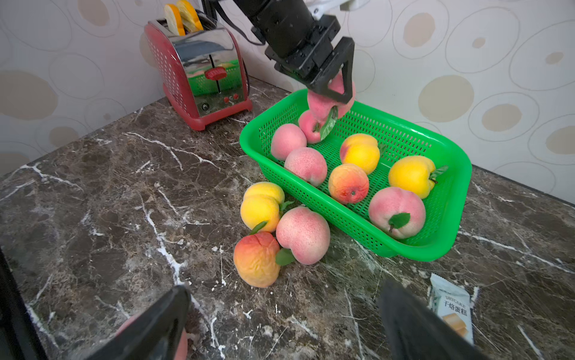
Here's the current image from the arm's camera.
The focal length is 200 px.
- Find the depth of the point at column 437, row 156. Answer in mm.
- The point at column 437, row 156 sits about 388 millimeters away.
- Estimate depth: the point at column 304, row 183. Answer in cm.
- About 31.0 centimeters from the camera.
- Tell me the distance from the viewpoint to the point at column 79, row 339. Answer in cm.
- The camera is 27.1 centimeters from the point at column 79, row 339.
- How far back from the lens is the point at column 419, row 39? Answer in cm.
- I'd say 44.4 centimeters.
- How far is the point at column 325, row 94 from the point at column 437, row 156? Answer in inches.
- approx 11.1 inches
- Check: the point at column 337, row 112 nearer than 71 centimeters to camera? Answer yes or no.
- Yes
